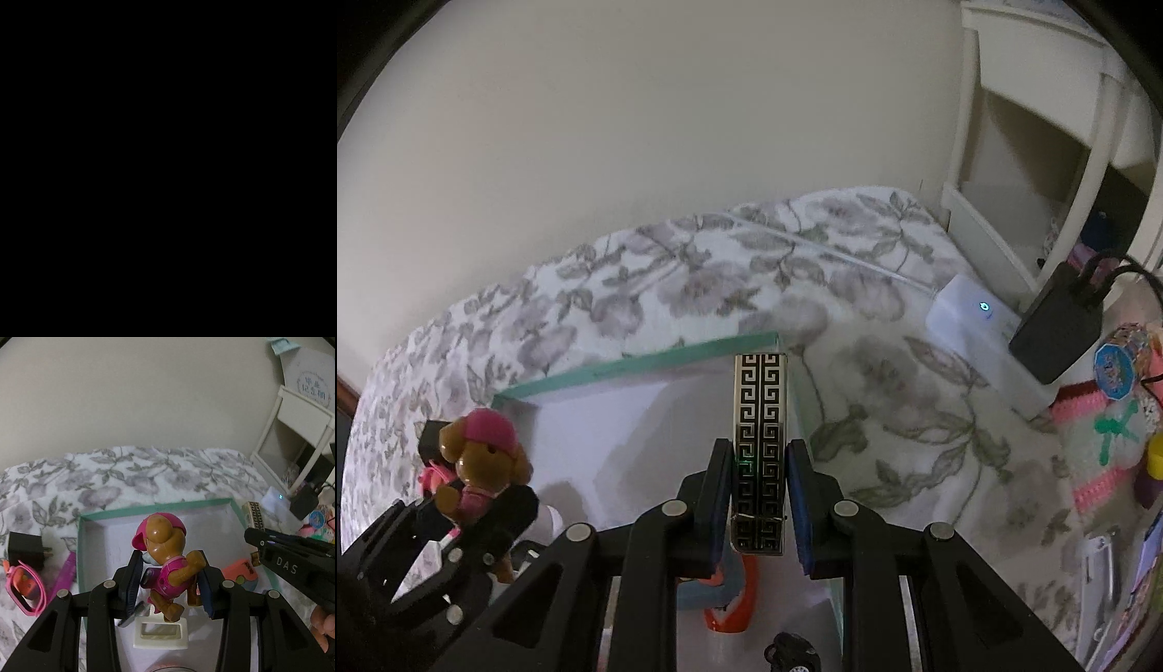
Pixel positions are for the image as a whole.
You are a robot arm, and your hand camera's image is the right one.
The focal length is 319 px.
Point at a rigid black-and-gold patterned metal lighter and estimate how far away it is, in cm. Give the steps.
Position in the image: (759, 439)
Edges: (734, 453), (784, 454)
Apparent span = √((784 − 734)² + (454 − 453)²) = 50 px
Real span ≈ 1.8 cm
Depth = focal length × real span ÷ apparent span = 319 × 1.8 ÷ 50 = 11.5 cm
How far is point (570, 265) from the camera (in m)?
0.31
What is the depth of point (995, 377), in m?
0.18
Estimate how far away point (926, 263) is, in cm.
25.0
